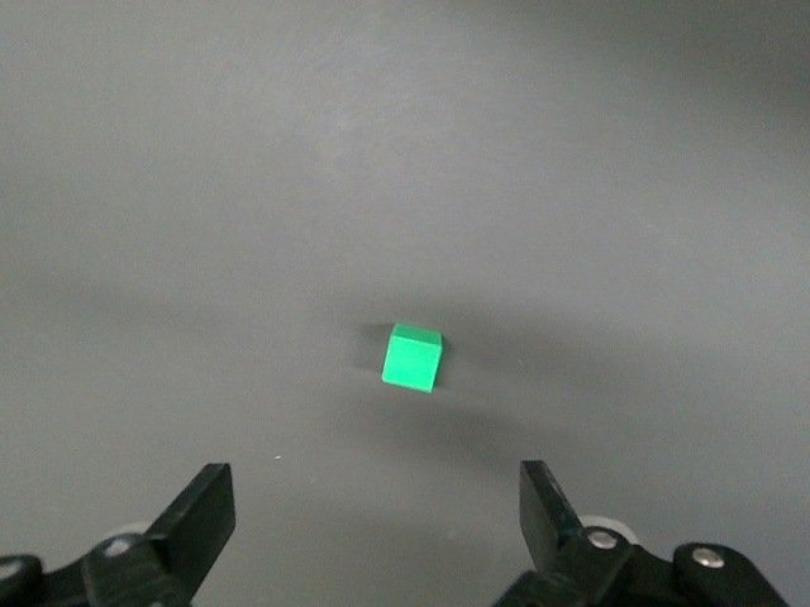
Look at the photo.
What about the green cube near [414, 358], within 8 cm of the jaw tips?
no
